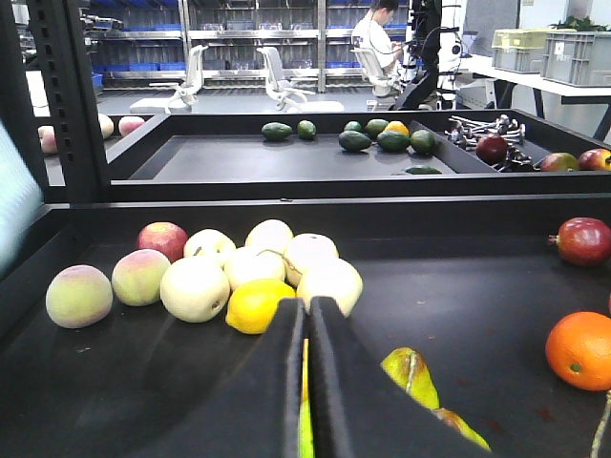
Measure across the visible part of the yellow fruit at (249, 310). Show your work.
Real size ≈ 7.6 cm
Opposite edges: (235, 327), (276, 280)
Apparent size = √((276 − 235)² + (327 − 280)²) = 62 px
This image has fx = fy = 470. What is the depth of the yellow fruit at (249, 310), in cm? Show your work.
Depth = focal length × real size / apparent size = 470 × 7.6 / 62 = 57.6 cm
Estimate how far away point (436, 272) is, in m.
0.731
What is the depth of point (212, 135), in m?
1.595
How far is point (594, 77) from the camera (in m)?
2.066
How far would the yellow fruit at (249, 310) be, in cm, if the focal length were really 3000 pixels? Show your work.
Depth = focal length × real size / apparent size = 3000 × 7.6 / 62 = 367.7 cm
